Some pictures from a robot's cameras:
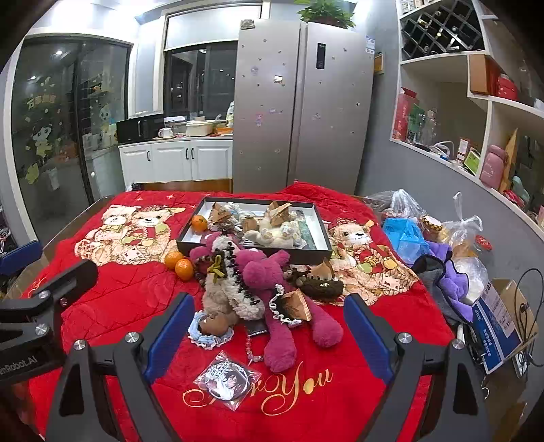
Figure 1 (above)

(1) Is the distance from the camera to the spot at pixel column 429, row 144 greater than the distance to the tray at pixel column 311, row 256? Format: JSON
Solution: {"answer": true}
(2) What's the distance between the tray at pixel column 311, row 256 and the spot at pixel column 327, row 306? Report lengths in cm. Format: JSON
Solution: {"answer_cm": 10.9}
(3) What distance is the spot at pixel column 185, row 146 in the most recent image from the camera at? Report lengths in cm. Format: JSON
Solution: {"answer_cm": 170.1}
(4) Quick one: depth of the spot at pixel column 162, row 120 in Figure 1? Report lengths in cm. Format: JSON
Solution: {"answer_cm": 178.9}
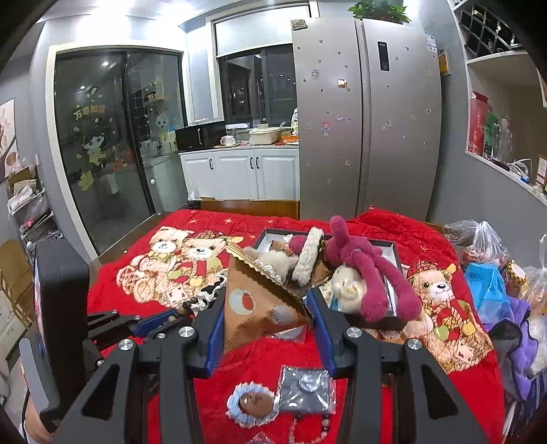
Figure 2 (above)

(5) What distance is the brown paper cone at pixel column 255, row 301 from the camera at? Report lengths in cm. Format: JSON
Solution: {"answer_cm": 9.5}
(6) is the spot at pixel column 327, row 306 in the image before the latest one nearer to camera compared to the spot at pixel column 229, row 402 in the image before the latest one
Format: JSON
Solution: {"answer": false}
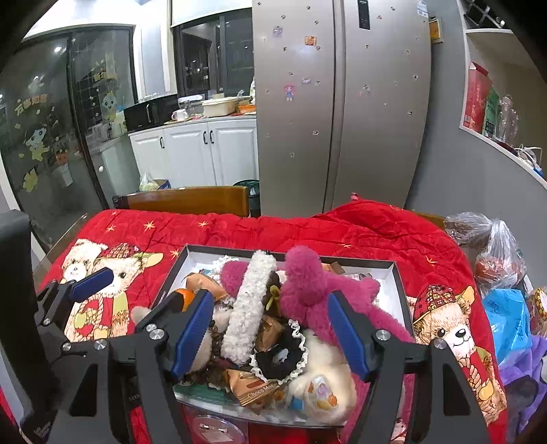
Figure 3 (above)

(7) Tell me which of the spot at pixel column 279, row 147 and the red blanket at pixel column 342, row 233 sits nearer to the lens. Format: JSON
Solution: {"answer": "red blanket at pixel column 342, row 233"}
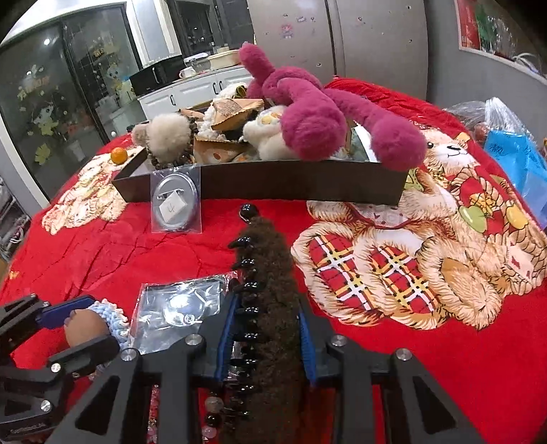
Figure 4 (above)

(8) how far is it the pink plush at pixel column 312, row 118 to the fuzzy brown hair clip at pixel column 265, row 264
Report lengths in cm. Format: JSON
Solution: {"answer_cm": 8.7}
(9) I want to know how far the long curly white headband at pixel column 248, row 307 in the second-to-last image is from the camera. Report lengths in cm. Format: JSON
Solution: {"answer_cm": 19.2}
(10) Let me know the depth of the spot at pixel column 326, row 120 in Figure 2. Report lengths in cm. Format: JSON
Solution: {"answer_cm": 107.0}
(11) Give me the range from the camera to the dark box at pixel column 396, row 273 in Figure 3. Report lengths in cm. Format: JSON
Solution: {"answer_cm": 25.1}
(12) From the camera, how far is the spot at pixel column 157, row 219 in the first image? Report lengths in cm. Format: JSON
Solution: {"answer_cm": 52.5}
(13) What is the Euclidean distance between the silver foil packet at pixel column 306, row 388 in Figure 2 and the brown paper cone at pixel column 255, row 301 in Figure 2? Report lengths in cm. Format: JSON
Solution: {"answer_cm": 22.3}
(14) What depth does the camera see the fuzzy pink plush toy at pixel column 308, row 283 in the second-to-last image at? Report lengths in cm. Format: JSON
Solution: {"answer_cm": 15.7}
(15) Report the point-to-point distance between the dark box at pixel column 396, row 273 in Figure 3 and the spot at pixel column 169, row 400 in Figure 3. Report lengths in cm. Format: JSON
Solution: {"answer_cm": 29.3}
